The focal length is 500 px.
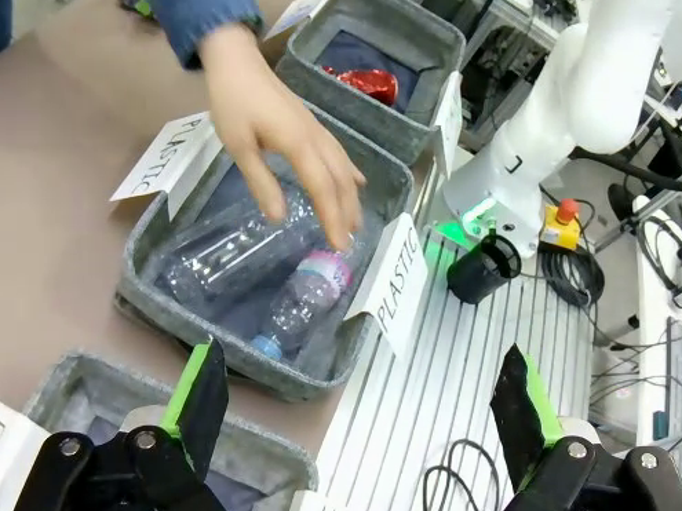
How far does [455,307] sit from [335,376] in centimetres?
41.2

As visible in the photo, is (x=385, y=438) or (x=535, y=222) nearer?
(x=385, y=438)

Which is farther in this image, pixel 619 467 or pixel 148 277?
pixel 148 277

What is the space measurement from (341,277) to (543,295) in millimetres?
560

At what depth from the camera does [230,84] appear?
35.1 cm

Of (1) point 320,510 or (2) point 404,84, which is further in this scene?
(2) point 404,84

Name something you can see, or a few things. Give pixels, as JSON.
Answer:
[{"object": "red can", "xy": [367, 80]}]

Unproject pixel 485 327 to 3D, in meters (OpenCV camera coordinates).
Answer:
(0.242, 0.121, 0.810)

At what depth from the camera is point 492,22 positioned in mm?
1623

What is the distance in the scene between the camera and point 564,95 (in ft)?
2.06

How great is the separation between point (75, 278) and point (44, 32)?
0.39m

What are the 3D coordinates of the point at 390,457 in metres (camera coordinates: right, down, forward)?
(0.068, 0.273, 0.634)

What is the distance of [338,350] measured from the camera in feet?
1.59

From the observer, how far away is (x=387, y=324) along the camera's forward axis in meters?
0.48

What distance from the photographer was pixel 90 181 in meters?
0.50

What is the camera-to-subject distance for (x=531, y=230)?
848 millimetres

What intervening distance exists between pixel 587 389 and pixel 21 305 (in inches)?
35.75

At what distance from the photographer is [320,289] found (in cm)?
48.5
